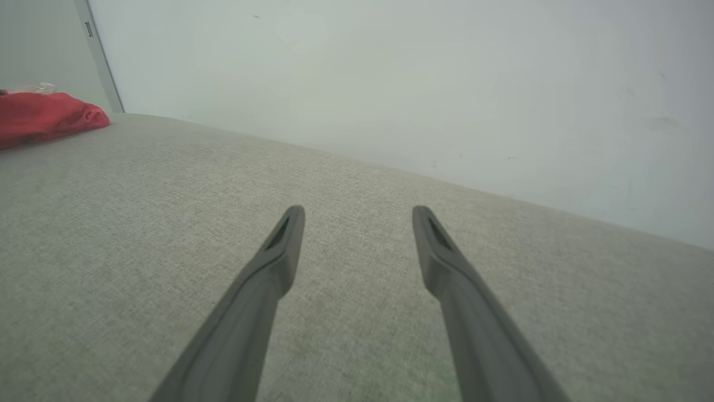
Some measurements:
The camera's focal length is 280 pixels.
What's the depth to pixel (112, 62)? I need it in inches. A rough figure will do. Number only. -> 31
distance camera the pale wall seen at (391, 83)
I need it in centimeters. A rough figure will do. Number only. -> 45
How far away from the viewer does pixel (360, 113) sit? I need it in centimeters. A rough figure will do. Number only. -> 50
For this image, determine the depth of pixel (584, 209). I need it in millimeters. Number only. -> 407
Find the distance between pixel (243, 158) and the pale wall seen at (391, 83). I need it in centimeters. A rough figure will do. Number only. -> 28
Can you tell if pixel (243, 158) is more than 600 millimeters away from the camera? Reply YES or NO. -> NO
